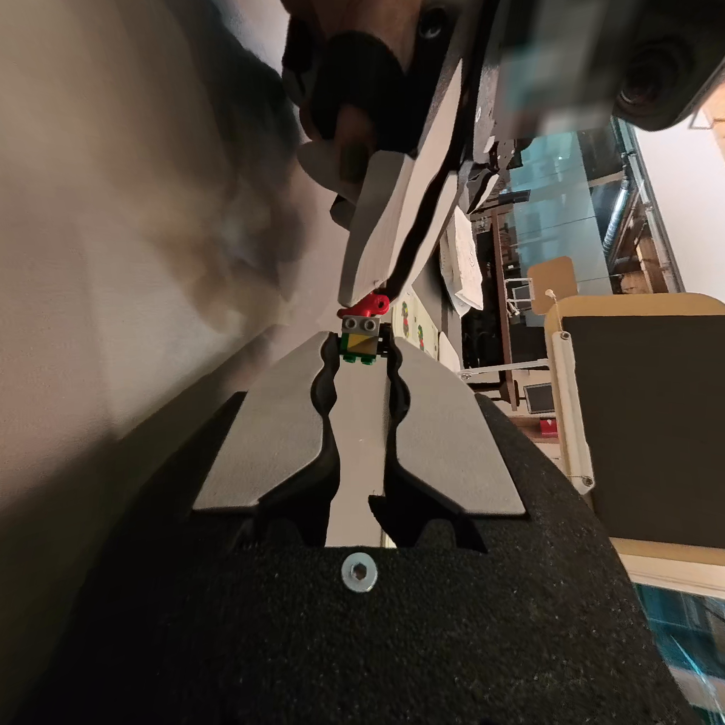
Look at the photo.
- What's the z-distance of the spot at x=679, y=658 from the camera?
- 279.3 centimetres
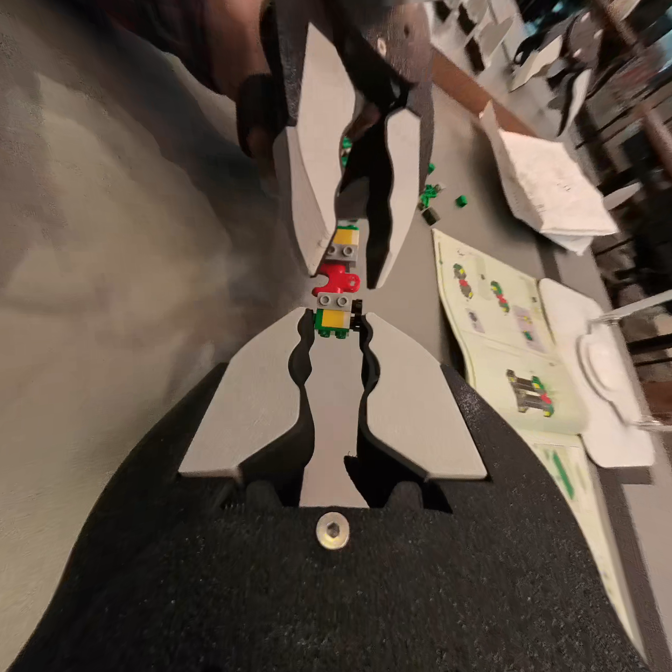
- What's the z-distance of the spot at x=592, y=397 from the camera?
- 32.7 centimetres
